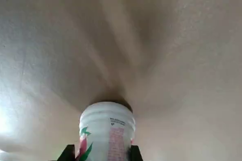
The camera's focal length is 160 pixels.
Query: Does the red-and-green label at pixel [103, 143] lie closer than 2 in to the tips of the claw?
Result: yes
